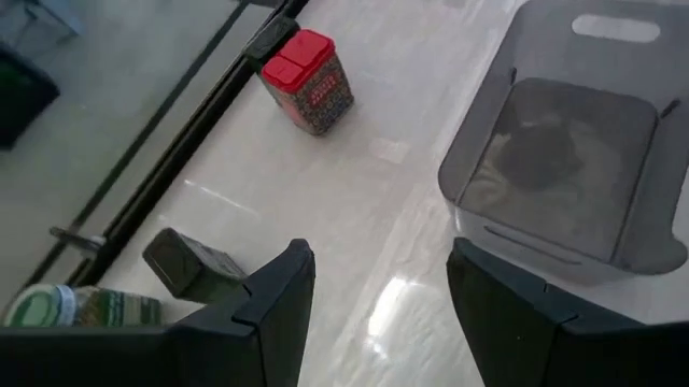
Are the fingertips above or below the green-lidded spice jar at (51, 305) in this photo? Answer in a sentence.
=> In the photo, the fingertips are above the green-lidded spice jar at (51, 305).
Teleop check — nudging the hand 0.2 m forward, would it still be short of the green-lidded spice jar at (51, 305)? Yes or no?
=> no
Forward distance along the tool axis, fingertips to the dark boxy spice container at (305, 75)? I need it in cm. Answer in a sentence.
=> To be level with the dark boxy spice container at (305, 75), the gripper must still advance 23.3 cm.
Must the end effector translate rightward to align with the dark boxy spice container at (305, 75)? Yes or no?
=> no
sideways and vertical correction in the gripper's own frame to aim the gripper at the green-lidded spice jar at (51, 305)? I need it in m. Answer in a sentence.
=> In the end effector's frame, pointing the fingers straight at the green-lidded spice jar at (51, 305) calls for a shift of 0.219 m to the left and 0.100 m down.
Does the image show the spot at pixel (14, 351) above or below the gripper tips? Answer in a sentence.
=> In the image, the spot at pixel (14, 351) is below the gripper tips.
